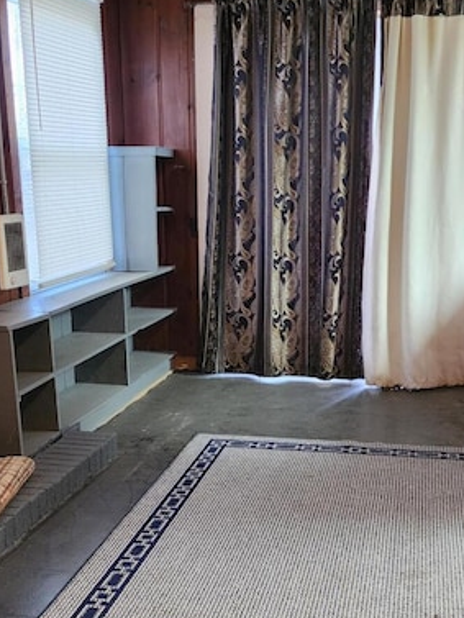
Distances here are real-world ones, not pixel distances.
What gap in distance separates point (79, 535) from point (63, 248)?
1.96 meters

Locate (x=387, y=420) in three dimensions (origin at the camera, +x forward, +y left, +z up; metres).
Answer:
(4.66, -0.82, -0.59)

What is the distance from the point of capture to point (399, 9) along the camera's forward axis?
5199mm

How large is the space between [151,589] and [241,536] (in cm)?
50

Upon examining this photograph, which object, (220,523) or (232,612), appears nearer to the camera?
(232,612)

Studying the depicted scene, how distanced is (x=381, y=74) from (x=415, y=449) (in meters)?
2.26

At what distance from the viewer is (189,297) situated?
5807 mm

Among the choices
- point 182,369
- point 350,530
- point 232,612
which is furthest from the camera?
point 182,369

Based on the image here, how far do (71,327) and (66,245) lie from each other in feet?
1.55

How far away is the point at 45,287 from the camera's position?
459 cm

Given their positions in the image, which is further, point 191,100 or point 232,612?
point 191,100

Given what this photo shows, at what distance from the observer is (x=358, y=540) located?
123 inches

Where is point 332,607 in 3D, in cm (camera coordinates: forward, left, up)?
(265, -31, -92)

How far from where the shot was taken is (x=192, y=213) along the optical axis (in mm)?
5719

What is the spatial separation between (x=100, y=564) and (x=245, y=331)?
9.37 feet

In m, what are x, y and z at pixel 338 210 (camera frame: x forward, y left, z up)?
(5.36, -0.63, 0.56)

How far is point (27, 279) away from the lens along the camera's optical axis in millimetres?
4208

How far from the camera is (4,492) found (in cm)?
320

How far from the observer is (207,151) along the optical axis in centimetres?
562

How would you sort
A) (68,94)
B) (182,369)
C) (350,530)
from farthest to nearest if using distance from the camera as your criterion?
1. (182,369)
2. (68,94)
3. (350,530)

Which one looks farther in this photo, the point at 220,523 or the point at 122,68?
the point at 122,68

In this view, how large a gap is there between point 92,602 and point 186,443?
1.63m

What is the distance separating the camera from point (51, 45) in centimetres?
469
